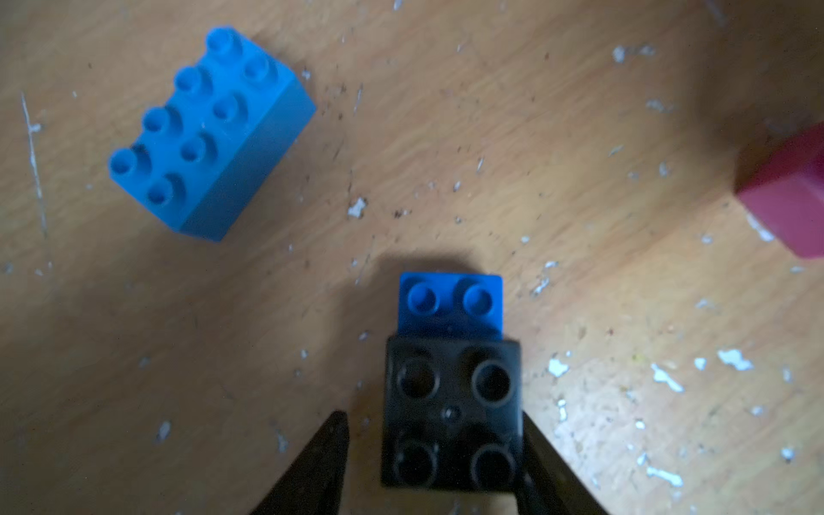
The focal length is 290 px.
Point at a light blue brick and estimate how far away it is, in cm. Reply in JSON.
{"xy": [209, 133], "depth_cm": 9.1}
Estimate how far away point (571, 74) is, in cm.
11.0
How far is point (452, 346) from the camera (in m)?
0.074
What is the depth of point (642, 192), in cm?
10.5
